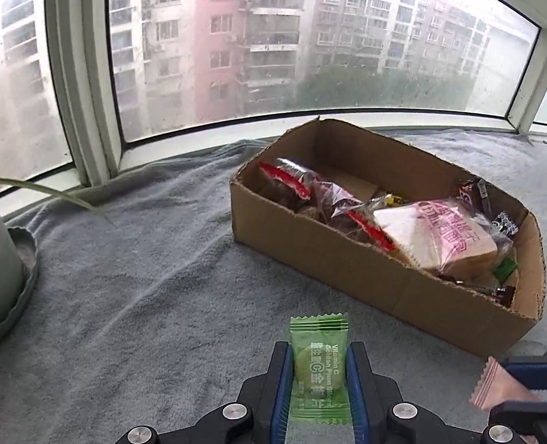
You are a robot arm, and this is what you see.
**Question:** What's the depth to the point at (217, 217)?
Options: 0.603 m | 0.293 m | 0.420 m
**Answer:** 0.293 m

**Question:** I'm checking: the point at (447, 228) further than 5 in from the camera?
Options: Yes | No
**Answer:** Yes

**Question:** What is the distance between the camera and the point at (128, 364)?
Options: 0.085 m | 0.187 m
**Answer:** 0.187 m

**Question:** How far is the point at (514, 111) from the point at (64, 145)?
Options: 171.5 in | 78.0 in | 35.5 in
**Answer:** 35.5 in

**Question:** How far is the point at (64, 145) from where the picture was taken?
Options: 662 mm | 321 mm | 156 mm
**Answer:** 321 mm

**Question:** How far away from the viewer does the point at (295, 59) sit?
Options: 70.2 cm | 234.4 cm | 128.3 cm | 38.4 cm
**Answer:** 38.4 cm

